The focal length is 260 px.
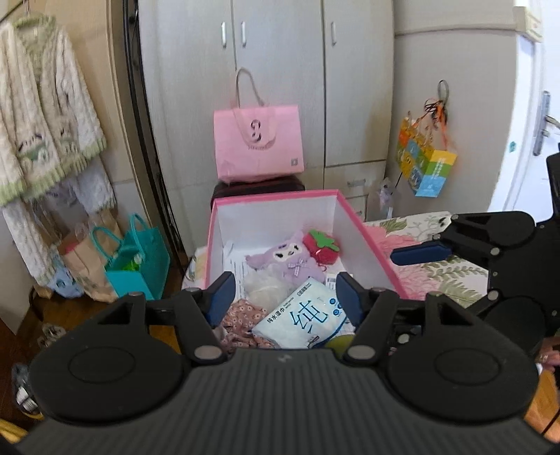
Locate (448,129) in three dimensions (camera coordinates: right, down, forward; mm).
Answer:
(589, -309, 759)

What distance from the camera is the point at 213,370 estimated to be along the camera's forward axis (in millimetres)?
51

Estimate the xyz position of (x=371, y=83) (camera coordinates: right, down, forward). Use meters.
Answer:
(0.385, -0.580, 0.989)

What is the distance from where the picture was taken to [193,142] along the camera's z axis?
952 millimetres

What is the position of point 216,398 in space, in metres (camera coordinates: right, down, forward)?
(-0.014, 0.037, 0.043)

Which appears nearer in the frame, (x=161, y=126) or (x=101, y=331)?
(x=101, y=331)

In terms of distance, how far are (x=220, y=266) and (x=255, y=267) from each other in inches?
2.22

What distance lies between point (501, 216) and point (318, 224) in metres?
0.315

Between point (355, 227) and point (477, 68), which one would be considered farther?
point (477, 68)

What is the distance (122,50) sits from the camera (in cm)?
79.4

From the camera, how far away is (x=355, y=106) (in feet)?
3.396

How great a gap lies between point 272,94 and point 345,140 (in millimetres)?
389

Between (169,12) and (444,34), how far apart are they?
3.251 feet

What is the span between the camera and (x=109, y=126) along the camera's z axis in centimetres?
90.4

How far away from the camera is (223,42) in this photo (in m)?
0.779

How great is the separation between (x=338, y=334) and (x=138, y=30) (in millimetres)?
1112

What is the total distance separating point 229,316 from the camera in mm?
280

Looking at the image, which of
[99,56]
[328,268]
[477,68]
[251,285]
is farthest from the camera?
[99,56]

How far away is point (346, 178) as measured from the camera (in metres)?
1.222

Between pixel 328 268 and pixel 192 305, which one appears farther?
pixel 328 268

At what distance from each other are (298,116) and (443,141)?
0.538m

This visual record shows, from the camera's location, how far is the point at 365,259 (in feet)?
1.091

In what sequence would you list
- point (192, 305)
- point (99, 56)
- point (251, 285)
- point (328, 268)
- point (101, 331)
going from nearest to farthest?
point (101, 331), point (192, 305), point (251, 285), point (328, 268), point (99, 56)
